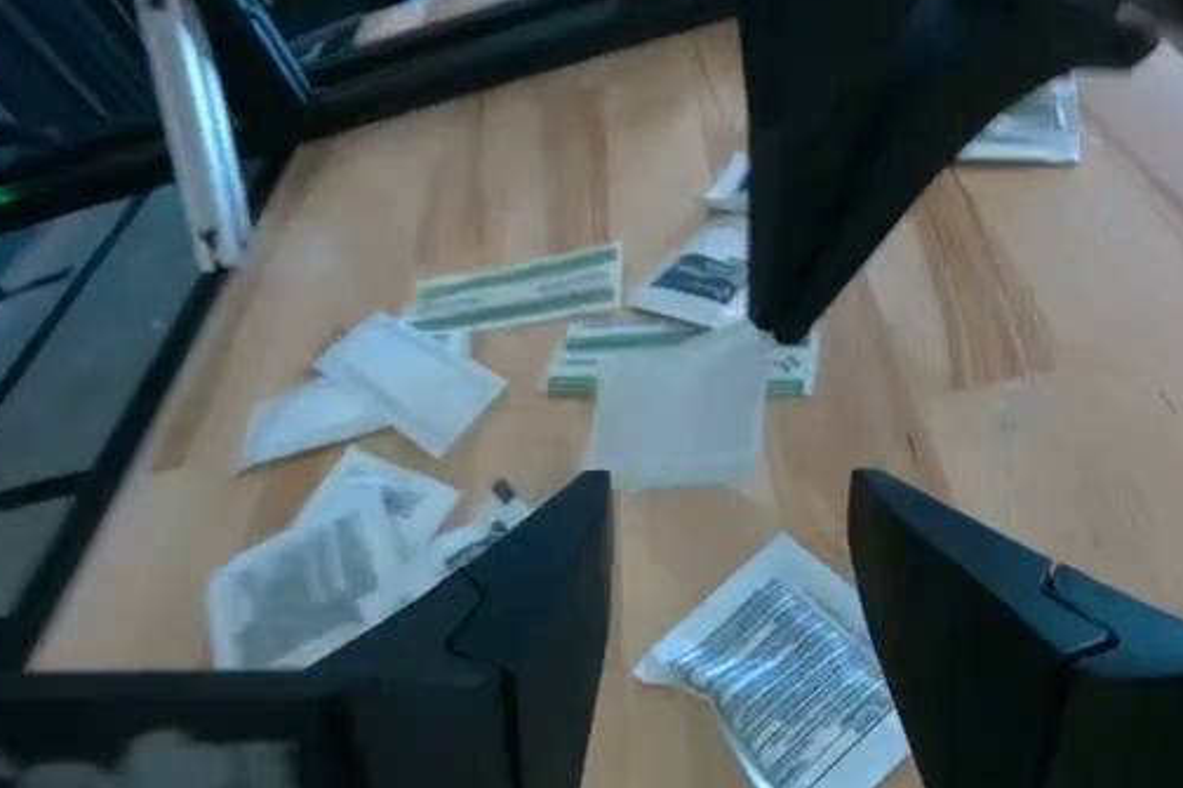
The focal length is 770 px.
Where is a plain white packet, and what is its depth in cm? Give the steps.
Position in the image: (431, 389)
Endpoints: (381, 415), (436, 342)
Apparent size = sqrt((436 - 381)^2 + (415 - 342)^2) = 91 px
True size: about 3.3 cm
Distance from the camera = focal length * true size / apparent size = 770 * 3.3 / 91 = 27.9 cm
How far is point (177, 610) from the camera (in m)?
0.23
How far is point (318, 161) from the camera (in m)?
0.42
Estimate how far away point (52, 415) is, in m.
0.32
